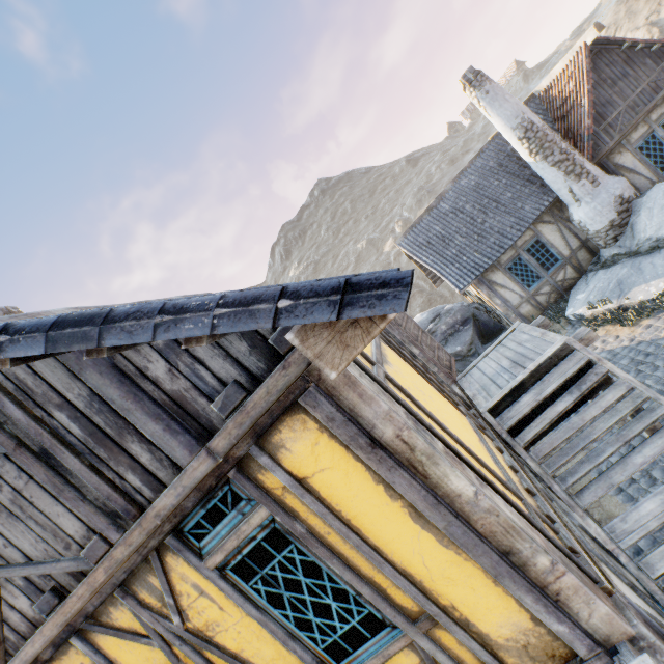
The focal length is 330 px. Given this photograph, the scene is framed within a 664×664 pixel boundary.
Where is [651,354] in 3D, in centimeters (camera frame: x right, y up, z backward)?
(734, -51, -764)

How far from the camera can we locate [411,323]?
7879 millimetres

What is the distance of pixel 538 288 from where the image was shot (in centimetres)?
1241

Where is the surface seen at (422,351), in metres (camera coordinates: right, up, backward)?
(1.95, -0.41, -7.13)

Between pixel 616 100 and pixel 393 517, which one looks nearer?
pixel 393 517

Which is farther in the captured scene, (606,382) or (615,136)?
(615,136)

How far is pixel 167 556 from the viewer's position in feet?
8.55

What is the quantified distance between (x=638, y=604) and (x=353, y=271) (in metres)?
67.6

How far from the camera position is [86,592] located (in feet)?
7.77

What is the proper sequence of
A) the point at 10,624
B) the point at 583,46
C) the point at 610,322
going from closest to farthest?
the point at 10,624, the point at 610,322, the point at 583,46

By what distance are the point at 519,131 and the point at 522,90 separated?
7563 centimetres

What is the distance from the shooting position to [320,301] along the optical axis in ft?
3.88

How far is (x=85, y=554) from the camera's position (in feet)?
7.57

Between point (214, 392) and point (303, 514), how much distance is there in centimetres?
114

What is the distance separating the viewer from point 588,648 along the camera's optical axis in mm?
2289

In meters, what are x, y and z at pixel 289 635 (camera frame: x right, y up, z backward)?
(-0.33, -2.37, -2.59)

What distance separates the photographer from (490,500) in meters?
2.26

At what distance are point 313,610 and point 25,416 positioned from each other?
8.11 ft

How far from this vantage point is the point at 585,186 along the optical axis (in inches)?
416

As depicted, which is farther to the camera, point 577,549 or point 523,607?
point 577,549

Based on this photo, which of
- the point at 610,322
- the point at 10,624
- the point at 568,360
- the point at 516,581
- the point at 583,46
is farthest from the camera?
the point at 583,46

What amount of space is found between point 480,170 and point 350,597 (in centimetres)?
1506

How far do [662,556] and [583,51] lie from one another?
13441 mm
